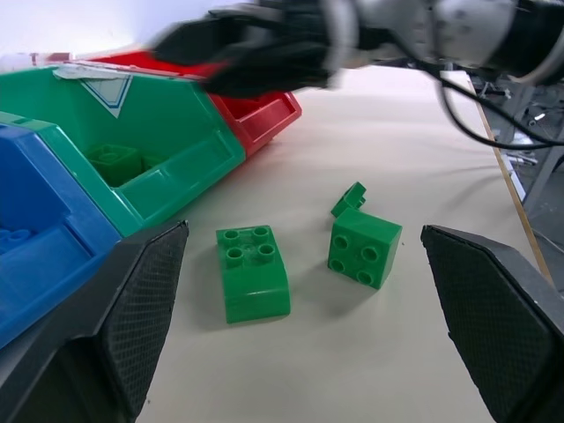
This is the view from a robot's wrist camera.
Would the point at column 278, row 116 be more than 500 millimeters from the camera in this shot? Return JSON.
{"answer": false}

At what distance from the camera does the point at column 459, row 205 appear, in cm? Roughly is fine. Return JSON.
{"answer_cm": 26}

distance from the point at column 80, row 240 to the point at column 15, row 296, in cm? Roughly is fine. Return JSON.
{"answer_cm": 3}

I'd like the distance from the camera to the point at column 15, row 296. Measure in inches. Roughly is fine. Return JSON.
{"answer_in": 5}

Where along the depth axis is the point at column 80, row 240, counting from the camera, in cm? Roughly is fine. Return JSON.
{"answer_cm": 15}

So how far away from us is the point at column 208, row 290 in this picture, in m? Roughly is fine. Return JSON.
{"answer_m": 0.18}

